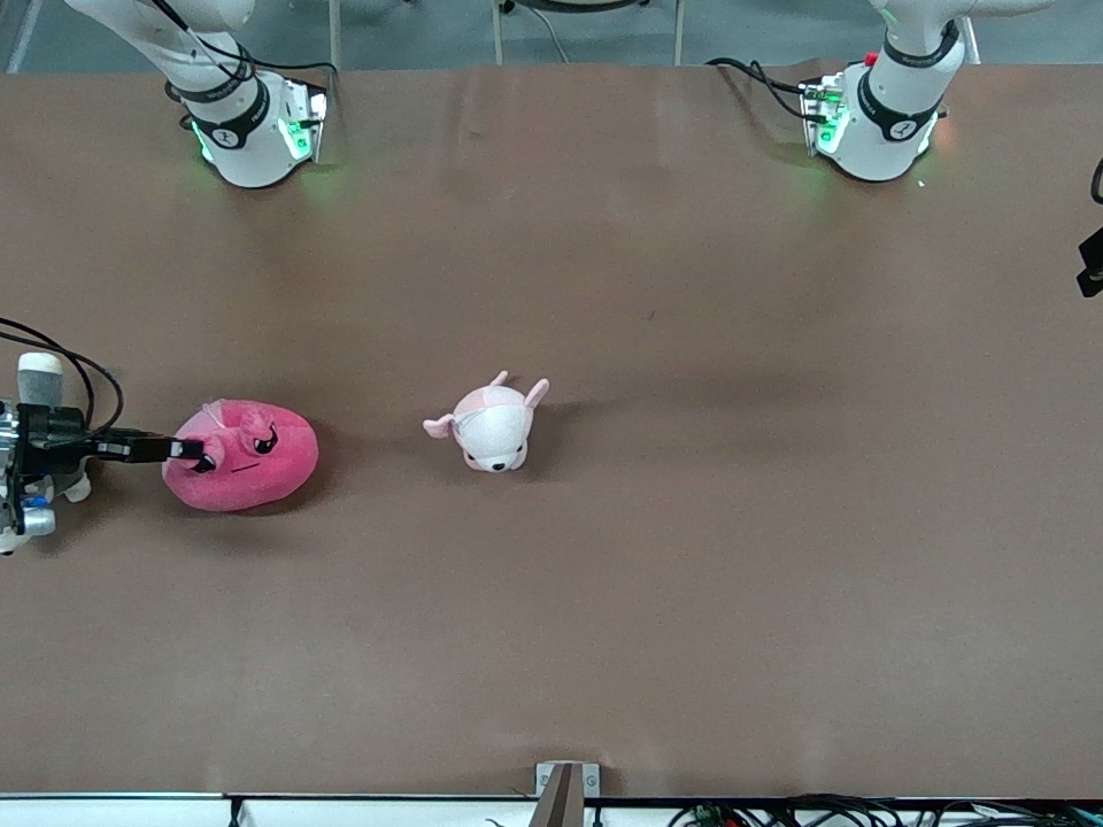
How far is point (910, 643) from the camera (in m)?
1.01
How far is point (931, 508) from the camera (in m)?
1.08
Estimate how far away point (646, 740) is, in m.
0.98
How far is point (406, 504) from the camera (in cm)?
109.8
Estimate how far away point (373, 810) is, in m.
0.97
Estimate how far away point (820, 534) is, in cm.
106.9
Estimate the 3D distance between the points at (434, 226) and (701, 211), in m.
0.45
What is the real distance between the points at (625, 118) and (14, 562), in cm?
117.3
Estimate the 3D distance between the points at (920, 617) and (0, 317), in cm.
146.7
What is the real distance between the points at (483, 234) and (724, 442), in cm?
52.0
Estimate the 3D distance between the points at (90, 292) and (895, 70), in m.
1.29
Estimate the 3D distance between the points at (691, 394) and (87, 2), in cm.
96.1
